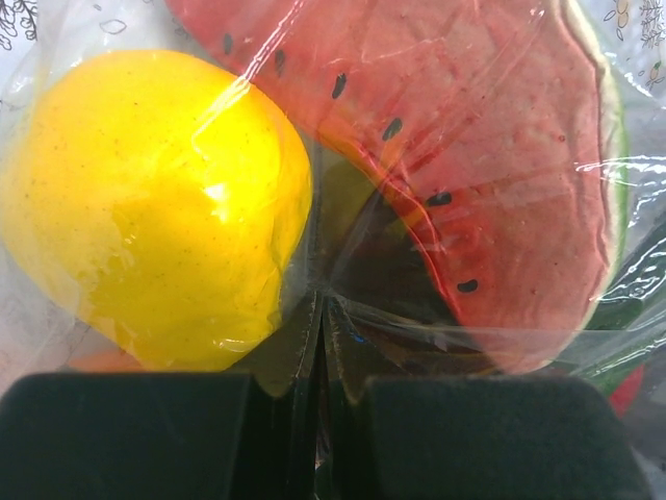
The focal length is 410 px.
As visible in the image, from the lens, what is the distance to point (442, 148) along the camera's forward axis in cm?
15.5

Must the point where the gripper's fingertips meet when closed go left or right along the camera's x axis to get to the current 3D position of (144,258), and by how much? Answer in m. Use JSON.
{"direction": "left", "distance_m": 0.042}

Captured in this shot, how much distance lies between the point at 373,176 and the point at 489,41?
0.07 m

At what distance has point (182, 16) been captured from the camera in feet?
0.42

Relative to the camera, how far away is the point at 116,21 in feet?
0.40

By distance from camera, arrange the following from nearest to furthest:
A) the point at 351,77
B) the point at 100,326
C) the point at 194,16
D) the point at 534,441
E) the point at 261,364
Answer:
the point at 534,441 < the point at 261,364 < the point at 100,326 < the point at 194,16 < the point at 351,77

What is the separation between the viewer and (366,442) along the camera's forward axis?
0.04 meters

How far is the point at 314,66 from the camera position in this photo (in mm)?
147

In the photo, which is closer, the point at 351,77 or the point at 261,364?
the point at 261,364

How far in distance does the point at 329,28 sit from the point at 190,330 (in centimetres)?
11.5

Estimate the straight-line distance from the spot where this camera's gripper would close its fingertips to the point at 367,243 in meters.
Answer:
0.03

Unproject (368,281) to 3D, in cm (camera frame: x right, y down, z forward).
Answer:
(1.7, 1.1, 16.0)

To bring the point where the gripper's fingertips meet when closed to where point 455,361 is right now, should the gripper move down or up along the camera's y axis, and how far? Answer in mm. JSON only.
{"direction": "down", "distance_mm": 25}

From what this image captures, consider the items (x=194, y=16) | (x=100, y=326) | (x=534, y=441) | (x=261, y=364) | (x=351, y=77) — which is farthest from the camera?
(x=351, y=77)

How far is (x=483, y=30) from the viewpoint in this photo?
155 millimetres

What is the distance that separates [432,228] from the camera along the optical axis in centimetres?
15.8

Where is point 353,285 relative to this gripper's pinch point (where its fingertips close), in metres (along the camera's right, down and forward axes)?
(0.012, -0.005, 0.010)

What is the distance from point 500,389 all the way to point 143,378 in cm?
2.9

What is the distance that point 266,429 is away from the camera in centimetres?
4.1

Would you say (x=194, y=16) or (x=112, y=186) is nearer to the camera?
(x=112, y=186)

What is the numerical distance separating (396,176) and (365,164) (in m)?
0.01

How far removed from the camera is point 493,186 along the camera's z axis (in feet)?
0.52

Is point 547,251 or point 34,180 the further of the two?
point 547,251

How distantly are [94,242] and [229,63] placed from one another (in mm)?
78

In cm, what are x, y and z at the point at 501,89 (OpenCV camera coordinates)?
(6.8, -6.3, 15.5)

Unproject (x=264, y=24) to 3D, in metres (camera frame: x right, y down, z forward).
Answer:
(-0.021, -0.078, 0.139)
